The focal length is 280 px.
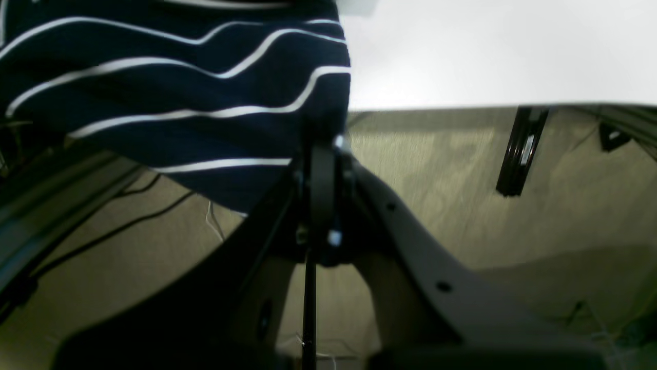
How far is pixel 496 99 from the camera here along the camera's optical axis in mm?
195

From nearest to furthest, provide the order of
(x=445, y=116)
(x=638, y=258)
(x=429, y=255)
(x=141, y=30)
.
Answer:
(x=429, y=255), (x=141, y=30), (x=445, y=116), (x=638, y=258)

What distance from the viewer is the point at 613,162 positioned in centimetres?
105.5

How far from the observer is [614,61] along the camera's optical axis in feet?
0.61

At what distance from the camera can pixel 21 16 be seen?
0.514 ft

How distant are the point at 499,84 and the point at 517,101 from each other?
0.064ft

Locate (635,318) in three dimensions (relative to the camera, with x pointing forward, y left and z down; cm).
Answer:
(151.2, -168.4, 73.3)

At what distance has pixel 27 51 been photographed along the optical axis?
155 mm

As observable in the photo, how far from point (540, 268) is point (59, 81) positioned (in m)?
1.67

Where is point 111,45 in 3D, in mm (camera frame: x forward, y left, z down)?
(161, 126, -81)

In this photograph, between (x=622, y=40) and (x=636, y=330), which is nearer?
(x=622, y=40)

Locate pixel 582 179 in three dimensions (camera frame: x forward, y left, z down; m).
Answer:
(1.086, -0.985, -0.022)

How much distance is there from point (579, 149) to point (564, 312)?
0.96 meters

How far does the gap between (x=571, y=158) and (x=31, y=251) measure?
142.8 centimetres

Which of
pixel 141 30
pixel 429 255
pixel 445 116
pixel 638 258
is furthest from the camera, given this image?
pixel 638 258

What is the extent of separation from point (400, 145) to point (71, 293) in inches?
62.75

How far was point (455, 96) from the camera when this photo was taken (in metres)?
0.19

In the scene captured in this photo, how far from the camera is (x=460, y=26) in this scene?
17.3 cm

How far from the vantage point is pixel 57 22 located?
158 millimetres

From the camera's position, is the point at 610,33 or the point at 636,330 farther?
the point at 636,330

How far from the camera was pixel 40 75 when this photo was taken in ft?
0.53

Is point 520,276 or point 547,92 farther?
point 520,276

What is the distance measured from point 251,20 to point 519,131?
3.560 feet
